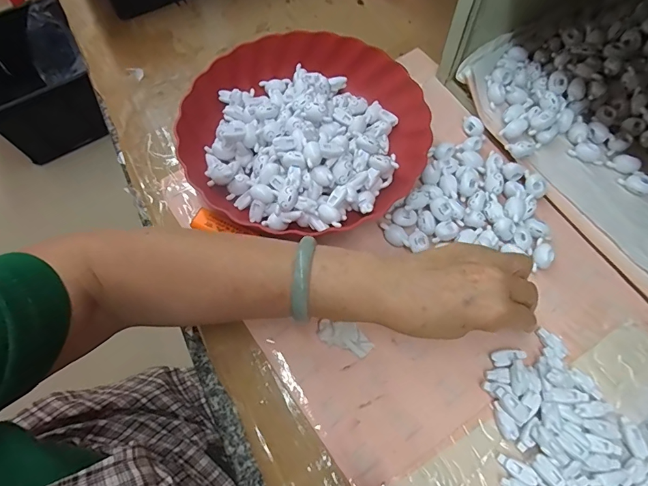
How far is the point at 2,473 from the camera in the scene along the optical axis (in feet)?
0.661

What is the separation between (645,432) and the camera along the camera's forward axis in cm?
32.1

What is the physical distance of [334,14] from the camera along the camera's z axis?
539 mm

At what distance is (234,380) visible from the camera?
34.2 centimetres

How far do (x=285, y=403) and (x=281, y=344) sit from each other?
0.156ft

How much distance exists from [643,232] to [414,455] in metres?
0.296

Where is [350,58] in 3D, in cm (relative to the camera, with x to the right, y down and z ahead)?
(3.0, -20.8, 45.2)

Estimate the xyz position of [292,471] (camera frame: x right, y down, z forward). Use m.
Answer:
(-0.025, 0.180, 0.313)

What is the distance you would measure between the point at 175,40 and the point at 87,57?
10.7cm

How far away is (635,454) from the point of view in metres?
0.309

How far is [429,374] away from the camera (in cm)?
34.2

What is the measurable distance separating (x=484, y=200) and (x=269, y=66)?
0.904 feet

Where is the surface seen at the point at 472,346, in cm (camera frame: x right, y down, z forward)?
(13.1, 9.1, 35.1)

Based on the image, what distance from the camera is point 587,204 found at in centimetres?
39.1

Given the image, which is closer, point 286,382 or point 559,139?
point 286,382

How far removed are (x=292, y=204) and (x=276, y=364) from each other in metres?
0.142

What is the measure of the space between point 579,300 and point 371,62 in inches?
12.66

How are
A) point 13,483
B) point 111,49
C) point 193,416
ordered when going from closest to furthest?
point 13,483
point 193,416
point 111,49

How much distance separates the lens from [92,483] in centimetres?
20.5

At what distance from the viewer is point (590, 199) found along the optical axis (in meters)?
0.394

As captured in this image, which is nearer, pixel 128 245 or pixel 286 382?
pixel 128 245

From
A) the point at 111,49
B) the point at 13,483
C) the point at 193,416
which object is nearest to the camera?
the point at 13,483

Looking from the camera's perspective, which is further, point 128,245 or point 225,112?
point 225,112
